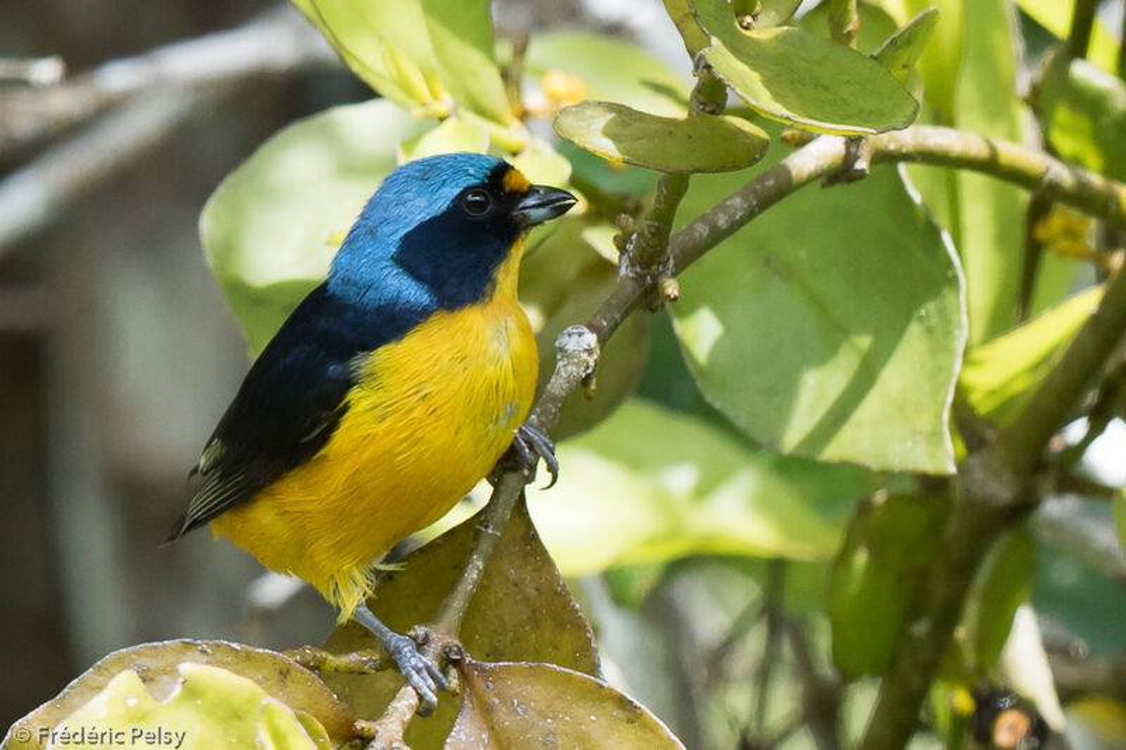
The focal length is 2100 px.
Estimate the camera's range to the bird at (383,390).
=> 35.4 cm
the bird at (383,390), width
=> 5.4 cm
